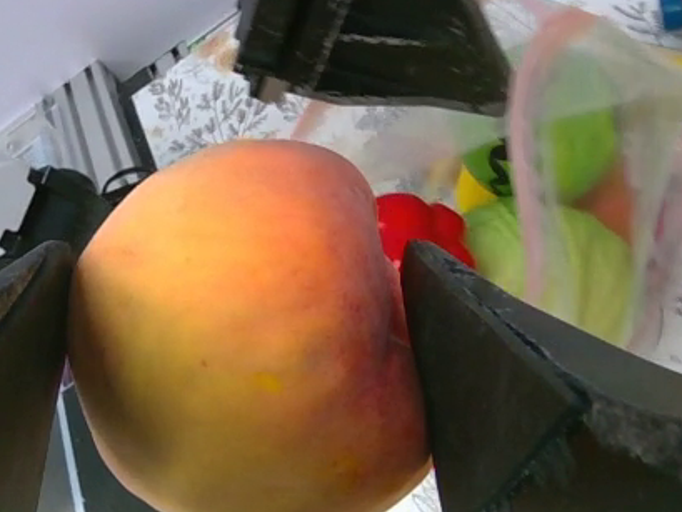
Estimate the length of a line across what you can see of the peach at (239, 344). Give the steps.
Actual span ≈ 6.0 cm
Edge pixels: (75, 375), (405, 313)
Apparent span = √((405 - 75)² + (375 - 313)²) = 336 px
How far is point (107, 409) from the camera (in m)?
0.125
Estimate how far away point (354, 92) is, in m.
0.235
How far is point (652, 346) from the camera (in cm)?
39.1
